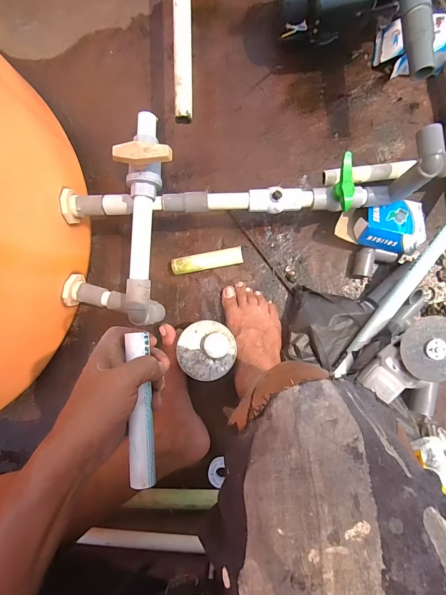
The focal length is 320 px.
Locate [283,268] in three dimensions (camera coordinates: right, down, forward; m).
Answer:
(0.117, -0.056, 0.624)

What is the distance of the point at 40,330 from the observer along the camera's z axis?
534 mm

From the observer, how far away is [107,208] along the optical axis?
1.725ft

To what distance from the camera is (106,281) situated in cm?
65.1

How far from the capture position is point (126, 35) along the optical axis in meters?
0.67

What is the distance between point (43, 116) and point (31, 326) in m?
0.34

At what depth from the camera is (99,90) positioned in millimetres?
672

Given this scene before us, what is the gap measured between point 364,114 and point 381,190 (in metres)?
0.20

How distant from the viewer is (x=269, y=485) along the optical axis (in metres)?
0.14

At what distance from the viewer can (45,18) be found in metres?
0.68

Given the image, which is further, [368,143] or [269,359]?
[368,143]

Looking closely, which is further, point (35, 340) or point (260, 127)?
point (260, 127)

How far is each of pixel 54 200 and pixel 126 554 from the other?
0.55 meters

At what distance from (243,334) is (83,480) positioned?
1.131 feet

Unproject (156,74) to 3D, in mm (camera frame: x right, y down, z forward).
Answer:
(-136, -459, 659)

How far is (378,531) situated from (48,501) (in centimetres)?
24.7

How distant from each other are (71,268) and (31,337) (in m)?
0.13

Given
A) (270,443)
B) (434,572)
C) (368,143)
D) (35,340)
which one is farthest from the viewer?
(368,143)

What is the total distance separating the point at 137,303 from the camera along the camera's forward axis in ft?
1.45

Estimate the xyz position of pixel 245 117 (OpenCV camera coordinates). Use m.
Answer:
(0.046, -0.362, 0.644)

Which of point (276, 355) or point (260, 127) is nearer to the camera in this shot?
point (276, 355)

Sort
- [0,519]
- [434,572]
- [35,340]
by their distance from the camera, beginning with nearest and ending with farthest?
[434,572]
[0,519]
[35,340]

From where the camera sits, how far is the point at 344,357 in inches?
22.21
